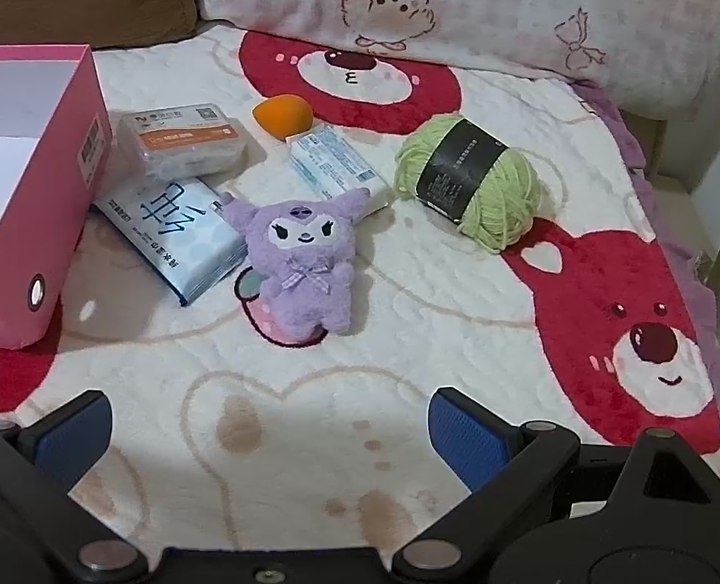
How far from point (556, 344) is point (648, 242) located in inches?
6.19

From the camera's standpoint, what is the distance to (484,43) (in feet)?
1.704

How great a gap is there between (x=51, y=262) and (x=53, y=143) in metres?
0.082

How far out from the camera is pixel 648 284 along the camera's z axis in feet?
1.405

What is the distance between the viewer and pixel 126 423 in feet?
1.018

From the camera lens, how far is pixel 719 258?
0.629 meters

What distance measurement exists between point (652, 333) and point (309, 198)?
30.1 cm

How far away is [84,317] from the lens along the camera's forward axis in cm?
34.0

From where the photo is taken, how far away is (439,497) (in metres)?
0.321

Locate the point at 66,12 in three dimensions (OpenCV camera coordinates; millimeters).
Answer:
(-270, -269, 419)

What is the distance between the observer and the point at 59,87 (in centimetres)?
35.5

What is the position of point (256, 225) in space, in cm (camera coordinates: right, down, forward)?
(-7.0, -4.6, 37.0)

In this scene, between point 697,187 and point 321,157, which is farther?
point 697,187

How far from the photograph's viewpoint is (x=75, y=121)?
12.87 inches

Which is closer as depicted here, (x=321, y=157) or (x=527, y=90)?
(x=321, y=157)

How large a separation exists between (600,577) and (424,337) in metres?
0.321

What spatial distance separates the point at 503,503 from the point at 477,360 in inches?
12.03

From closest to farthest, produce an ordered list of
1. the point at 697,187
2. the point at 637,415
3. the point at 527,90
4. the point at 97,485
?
1. the point at 97,485
2. the point at 637,415
3. the point at 527,90
4. the point at 697,187

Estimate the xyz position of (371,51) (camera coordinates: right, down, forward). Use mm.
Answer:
(18, -240, 515)

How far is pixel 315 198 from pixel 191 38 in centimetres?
23.9

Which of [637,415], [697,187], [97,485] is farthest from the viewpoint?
[697,187]

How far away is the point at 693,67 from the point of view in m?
0.521

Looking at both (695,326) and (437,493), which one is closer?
(437,493)
